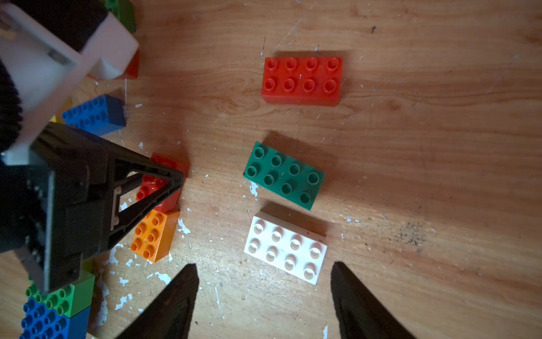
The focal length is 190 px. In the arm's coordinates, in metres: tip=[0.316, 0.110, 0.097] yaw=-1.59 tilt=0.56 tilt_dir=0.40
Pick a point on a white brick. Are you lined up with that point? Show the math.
White brick: at (286, 248)
Going straight down, the gripper lands at: (286, 235)
Gap right in the picture ≈ 0.000 m
Gap up in the picture ≈ -0.010 m
Picture right, in the arm's axes = (cos(yaw), sin(yaw)) = (cos(-1.59), sin(-1.59)) = (-0.019, -1.000)
Picture up, in the arm's axes = (-sin(yaw), cos(yaw)) = (1.000, -0.019)
Move = gap right × picture right + gap up × picture up = 0.000 × (-0.019, -1.000) + (-0.010) × (1.000, -0.019) = (-0.010, 0.000) m
Target = tip + move = (0.316, 0.110) + (-0.010, 0.000) = (0.306, 0.110) m
Length of the move = √((-0.010)² + 0.000²) = 0.010 m
Lined up (within 0.02 m)? 0.010 < 0.02, so yes
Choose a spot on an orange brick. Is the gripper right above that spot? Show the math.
Orange brick: at (153, 234)
Going straight down, the gripper lands at: (286, 235)
Gap right in the picture ≈ -0.134 m
Gap up in the picture ≈ -0.011 m
Picture right, in the arm's axes = (cos(yaw), sin(yaw)) = (cos(-1.59), sin(-1.59)) = (-0.019, -1.000)
Picture up, in the arm's axes = (-sin(yaw), cos(yaw)) = (1.000, -0.019)
Move = gap right × picture right + gap up × picture up = -0.134 × (-0.019, -1.000) + (-0.011) × (1.000, -0.019) = (-0.008, 0.134) m
Target = tip + move = (0.316, 0.110) + (-0.008, 0.134) = (0.308, 0.244) m
Length of the move = √((-0.008)² + 0.134²) = 0.134 m
Lined up (within 0.02 m)? 0.134 ≥ 0.02, so no
